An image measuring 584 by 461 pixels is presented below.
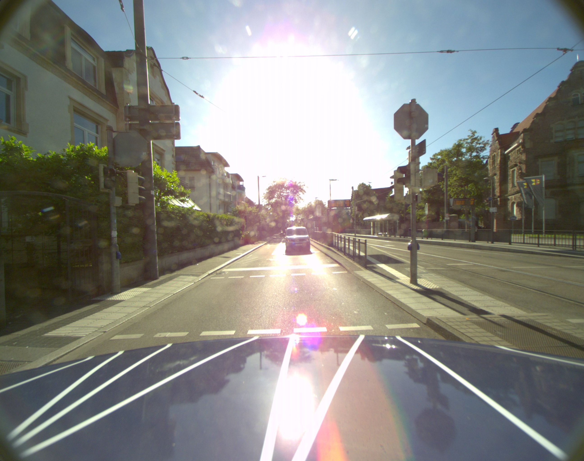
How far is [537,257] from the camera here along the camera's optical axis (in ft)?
30.6

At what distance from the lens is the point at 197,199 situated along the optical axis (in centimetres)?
2396

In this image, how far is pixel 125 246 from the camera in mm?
5567

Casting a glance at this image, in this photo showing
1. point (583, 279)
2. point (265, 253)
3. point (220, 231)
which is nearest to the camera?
point (583, 279)

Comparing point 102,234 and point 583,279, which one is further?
point 583,279

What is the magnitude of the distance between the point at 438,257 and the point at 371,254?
127 inches

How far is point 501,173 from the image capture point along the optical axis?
32294 mm

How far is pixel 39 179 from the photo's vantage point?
4.91 m

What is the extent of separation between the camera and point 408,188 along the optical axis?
4.86 m

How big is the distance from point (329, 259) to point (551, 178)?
34.7 meters

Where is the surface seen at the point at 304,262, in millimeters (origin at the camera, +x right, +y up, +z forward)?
(568, -1425, 9919)

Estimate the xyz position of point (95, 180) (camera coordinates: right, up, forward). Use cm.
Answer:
(-537, 142, 558)

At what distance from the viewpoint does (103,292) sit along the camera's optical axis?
496cm

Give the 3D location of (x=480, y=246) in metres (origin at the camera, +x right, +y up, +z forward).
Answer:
(11.70, -0.85, 12.85)

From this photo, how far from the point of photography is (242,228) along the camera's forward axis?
753 inches

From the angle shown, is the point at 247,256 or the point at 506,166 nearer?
the point at 247,256

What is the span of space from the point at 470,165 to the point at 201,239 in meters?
41.1

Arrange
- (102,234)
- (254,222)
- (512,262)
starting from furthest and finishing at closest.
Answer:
(254,222) → (512,262) → (102,234)

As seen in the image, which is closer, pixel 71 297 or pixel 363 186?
pixel 71 297

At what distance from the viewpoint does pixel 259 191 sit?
3108 cm

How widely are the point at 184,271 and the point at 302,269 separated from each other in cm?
479

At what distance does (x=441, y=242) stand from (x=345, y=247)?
1089 centimetres

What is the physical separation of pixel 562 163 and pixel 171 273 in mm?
42463
